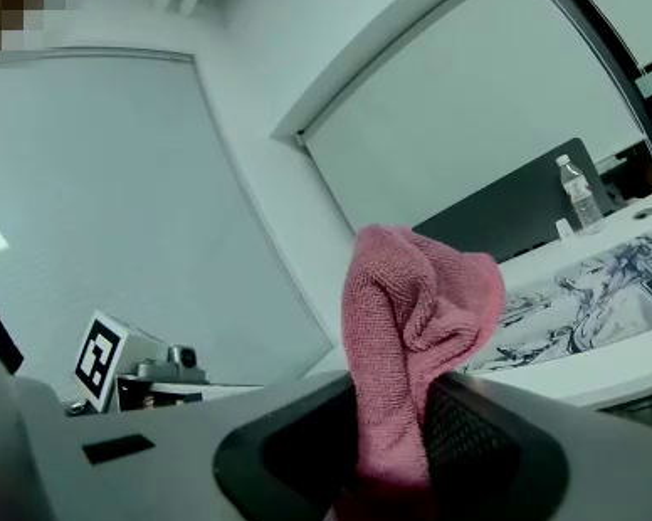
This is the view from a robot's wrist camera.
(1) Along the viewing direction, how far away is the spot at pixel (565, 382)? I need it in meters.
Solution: 0.209 m from the camera.
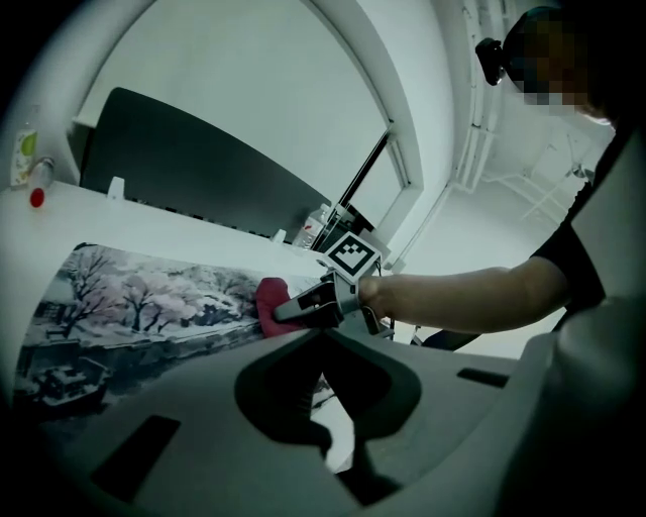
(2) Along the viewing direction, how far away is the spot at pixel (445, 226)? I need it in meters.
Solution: 2.180 m from the camera.
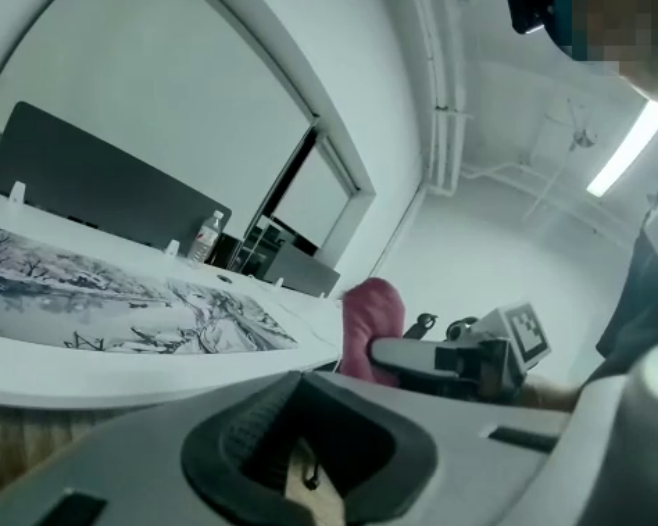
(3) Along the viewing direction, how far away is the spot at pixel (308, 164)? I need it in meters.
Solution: 1.345 m from the camera.
